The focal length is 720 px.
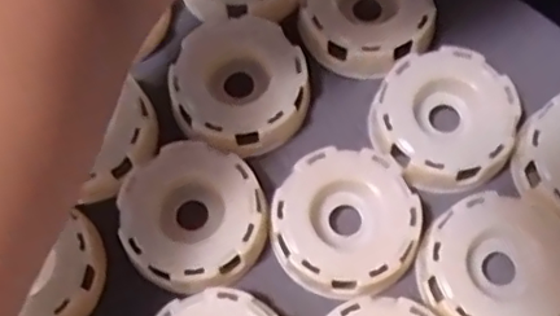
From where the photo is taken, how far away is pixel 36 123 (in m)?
0.224

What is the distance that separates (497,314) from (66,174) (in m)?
0.183

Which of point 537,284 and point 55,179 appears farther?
point 537,284

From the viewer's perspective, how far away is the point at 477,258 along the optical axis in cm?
31.9

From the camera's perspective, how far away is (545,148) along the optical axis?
32.9 centimetres

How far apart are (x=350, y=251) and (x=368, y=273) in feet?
0.041

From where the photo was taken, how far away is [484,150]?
1.073 feet

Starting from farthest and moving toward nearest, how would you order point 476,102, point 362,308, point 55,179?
1. point 476,102
2. point 362,308
3. point 55,179

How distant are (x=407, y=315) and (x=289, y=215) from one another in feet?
0.216

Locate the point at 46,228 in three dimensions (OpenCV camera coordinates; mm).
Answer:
(-75, 23, 229)

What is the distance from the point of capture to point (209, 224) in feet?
1.071

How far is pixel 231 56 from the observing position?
1.170 ft

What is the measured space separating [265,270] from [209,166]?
54mm

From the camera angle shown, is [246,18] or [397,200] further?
[246,18]

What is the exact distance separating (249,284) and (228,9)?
13.8 cm

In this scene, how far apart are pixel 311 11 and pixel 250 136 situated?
71mm

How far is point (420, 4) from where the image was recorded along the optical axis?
354 millimetres

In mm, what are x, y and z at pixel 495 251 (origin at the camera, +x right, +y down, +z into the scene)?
(96, 42, 323)

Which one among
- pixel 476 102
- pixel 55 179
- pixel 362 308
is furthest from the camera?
pixel 476 102

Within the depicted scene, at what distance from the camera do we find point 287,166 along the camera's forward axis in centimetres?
34.9

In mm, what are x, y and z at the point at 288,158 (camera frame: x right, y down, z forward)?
(4, 0, 350)

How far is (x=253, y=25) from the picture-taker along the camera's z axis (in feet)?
1.169

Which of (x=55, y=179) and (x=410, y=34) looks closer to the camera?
(x=55, y=179)
